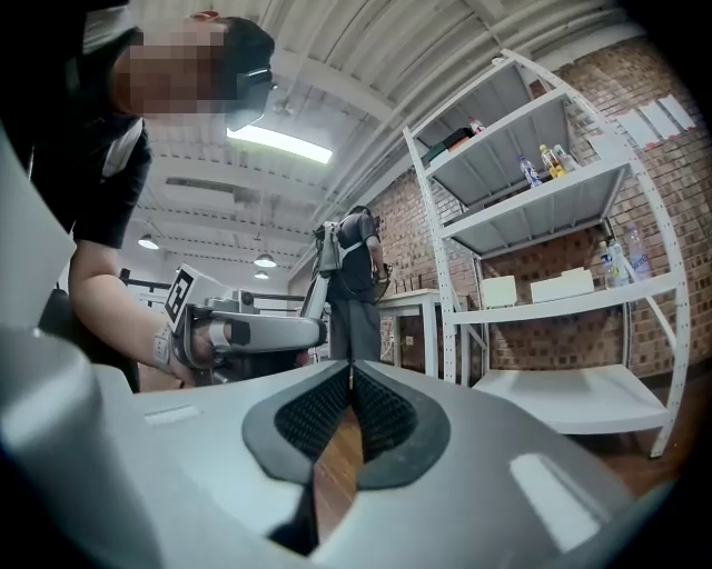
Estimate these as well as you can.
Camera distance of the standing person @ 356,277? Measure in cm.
100.7 centimeters
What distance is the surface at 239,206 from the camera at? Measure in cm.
269.9 centimeters
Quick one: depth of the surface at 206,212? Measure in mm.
2912 millimeters
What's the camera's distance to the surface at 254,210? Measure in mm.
3041 millimeters
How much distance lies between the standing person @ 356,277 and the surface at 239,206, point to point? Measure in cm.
310.8 centimeters
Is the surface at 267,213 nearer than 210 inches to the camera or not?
Yes
